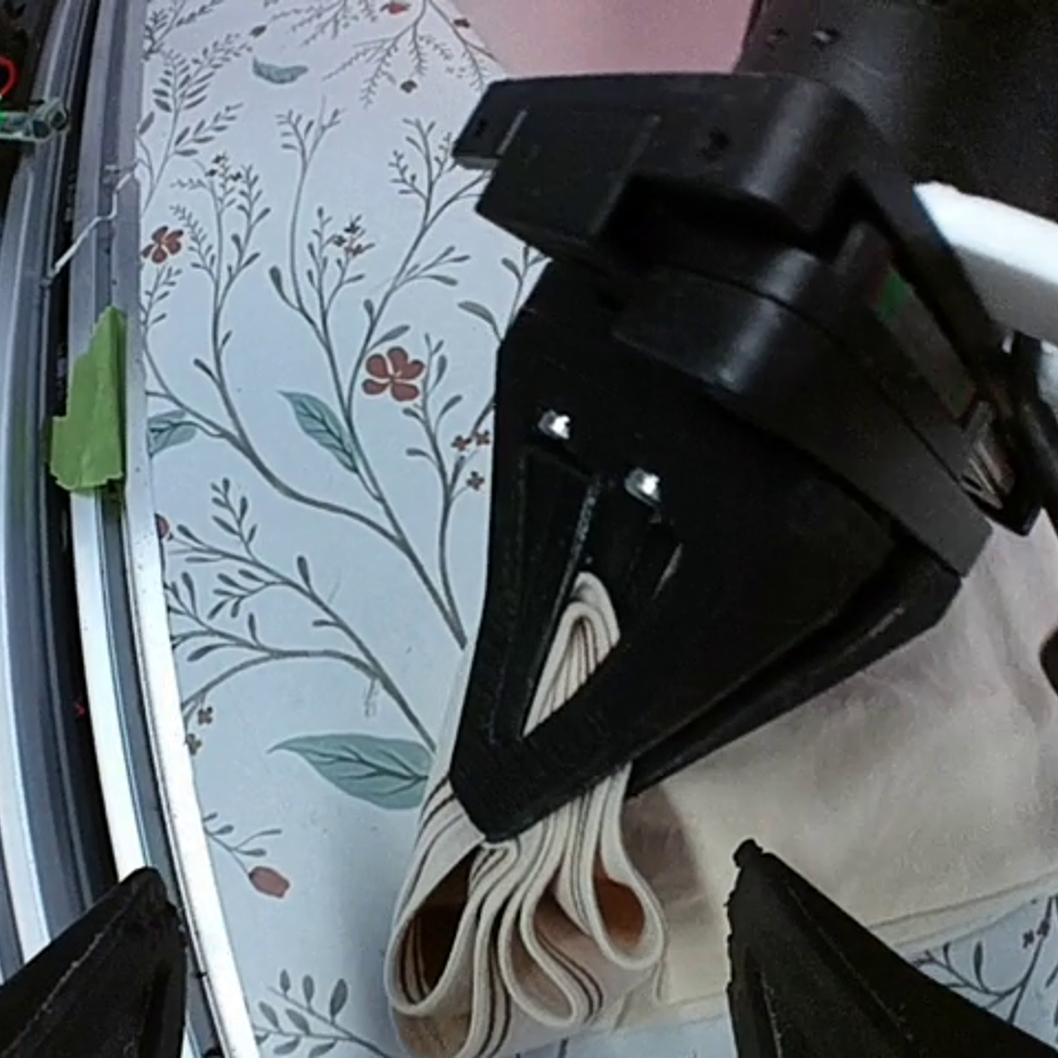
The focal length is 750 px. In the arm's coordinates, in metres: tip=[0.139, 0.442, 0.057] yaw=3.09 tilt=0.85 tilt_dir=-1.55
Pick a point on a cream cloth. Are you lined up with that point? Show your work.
Cream cloth: pixel (933, 792)
Where the gripper would land if it went straight down: (463, 896)
Offset right in the picture ≈ 0.100 m
Offset up in the picture ≈ 0.008 m
Picture right, in the arm's axes = (cos(yaw), sin(yaw)) = (cos(3.09), sin(3.09)) = (-0.999, 0.052)
Picture up, in the arm's axes = (-sin(yaw), cos(yaw)) = (-0.052, -0.999)
Move = offset right × picture right + offset up × picture up = 0.100 × (-0.999, 0.052) + 0.008 × (-0.052, -0.999) = (-0.100, -0.003) m
Target = tip + move = (0.139, 0.442) + (-0.100, -0.003) = (0.039, 0.439) m
Length of the move = √((-0.100)² + (-0.003)²) = 0.100 m
Lined up (within 0.02 m)? 0.100 ≥ 0.02, so no
